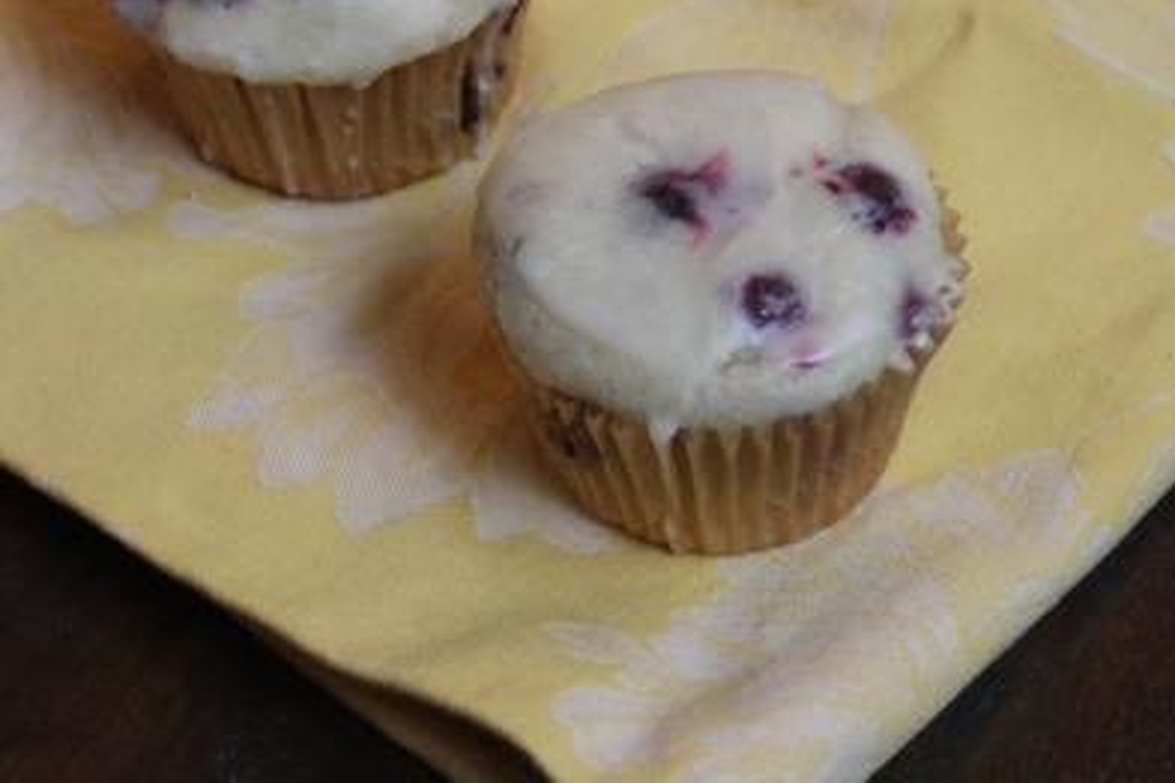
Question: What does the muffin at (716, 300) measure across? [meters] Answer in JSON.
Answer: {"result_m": 0.069}

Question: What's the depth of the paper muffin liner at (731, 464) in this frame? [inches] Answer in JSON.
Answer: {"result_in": 22.0}

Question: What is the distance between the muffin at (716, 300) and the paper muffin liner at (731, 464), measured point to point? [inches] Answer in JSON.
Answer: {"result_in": 1.0}

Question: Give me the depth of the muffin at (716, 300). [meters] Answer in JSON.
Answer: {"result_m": 0.552}

